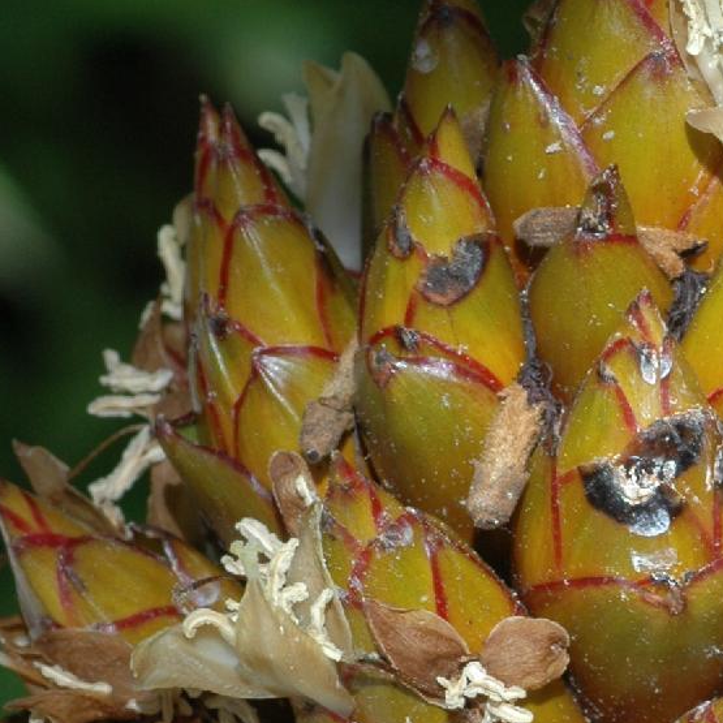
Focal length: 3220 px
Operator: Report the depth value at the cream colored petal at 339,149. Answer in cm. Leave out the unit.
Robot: 18.2
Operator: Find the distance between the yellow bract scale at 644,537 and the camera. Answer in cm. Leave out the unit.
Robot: 15.6
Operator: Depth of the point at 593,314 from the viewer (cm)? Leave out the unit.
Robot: 16.1
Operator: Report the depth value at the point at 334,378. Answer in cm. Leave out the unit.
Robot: 16.7
